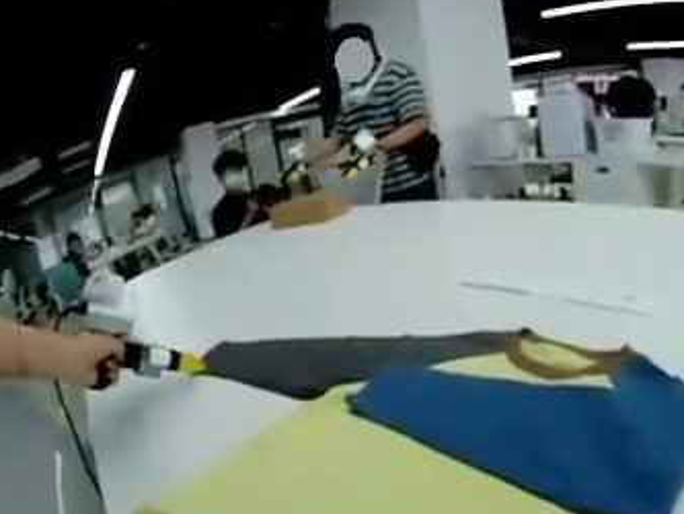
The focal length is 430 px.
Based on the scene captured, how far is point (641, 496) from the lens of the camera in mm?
186

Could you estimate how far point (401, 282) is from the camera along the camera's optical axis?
714 millimetres

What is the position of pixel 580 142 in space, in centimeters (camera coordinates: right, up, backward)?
(133.0, 72.7, -223.0)

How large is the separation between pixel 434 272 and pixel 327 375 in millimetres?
323

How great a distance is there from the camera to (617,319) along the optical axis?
1.359 feet

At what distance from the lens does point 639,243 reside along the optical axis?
0.629m

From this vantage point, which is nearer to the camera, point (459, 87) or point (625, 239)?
point (625, 239)

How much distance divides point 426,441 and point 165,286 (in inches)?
46.76

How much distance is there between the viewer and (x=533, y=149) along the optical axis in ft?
8.495

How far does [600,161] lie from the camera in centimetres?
210.8

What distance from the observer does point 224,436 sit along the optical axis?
0.413 meters

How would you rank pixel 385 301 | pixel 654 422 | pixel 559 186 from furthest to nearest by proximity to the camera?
pixel 559 186 > pixel 385 301 > pixel 654 422

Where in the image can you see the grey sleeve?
(333, 358)

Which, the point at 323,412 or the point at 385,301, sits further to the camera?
the point at 385,301

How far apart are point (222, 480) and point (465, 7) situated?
3.635 metres

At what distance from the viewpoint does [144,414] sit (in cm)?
51.8

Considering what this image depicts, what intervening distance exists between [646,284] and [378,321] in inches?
14.50

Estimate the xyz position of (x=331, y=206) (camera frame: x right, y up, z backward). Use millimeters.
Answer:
(-40, 172, -1504)
